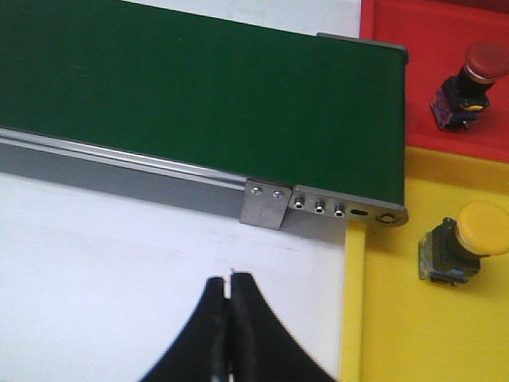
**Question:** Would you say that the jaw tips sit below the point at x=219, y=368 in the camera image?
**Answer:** No.

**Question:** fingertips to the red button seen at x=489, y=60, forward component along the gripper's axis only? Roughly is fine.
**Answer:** Approx. 284 mm.

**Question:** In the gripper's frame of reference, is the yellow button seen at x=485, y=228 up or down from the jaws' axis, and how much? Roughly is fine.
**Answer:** Shift 57 mm down.

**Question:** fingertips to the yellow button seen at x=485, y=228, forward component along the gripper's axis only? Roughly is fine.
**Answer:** Approx. 169 mm.

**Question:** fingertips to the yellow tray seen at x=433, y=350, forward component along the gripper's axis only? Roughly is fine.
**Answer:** Approx. 168 mm.

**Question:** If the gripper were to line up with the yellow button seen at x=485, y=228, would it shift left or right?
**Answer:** The answer is right.

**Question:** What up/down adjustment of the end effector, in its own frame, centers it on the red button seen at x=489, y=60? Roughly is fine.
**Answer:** It's 40 mm up in the gripper's frame.

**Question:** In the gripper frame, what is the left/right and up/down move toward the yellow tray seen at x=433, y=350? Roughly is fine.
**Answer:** It's 146 mm right and 154 mm down.

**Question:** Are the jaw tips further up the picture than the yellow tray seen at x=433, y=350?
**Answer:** Yes.

